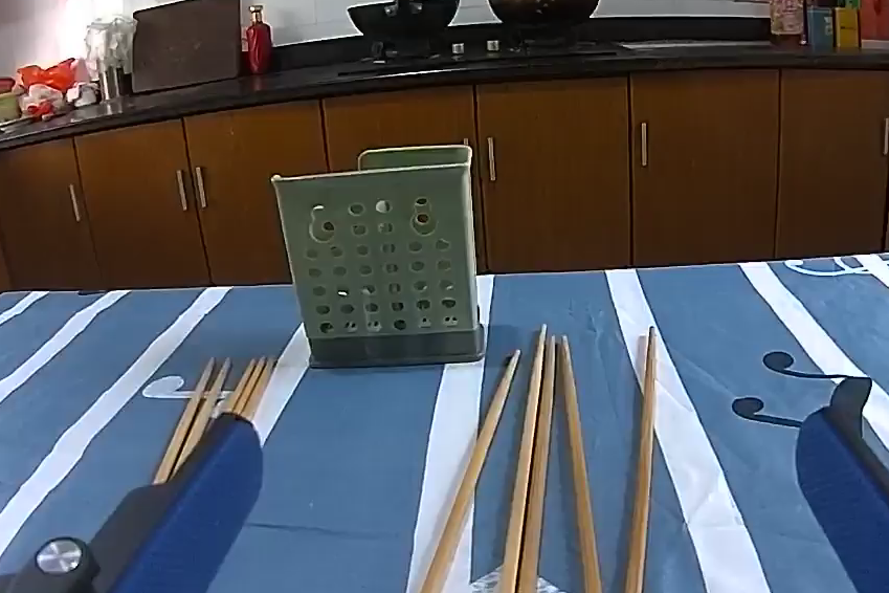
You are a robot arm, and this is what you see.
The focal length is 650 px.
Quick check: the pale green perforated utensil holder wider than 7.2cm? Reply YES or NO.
YES
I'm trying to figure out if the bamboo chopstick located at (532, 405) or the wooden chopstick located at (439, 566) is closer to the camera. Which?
the wooden chopstick
